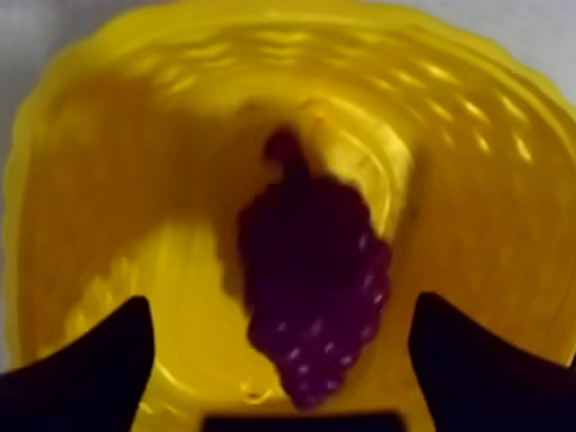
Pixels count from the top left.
Query: Tell me the distance between the camera and the point at <215, 359>.
A. 13.6 cm B. 24.8 cm
Result: B.
Query: What's the camera-distance offset of the point at <256, 279> beyond the point at <23, 316>?
A. 7.1 cm B. 3.9 cm
Result: A.
Query: Please estimate how far the grapes located at <314, 287> lies from the point at <23, 316>.
A. 11.3 cm B. 51.0 cm C. 24.0 cm
Result: A.
Query: Say how far the point at <483, 115> is from the basket located at <507, 207>.
A. 4.1 cm B. 7.9 cm
Result: A.
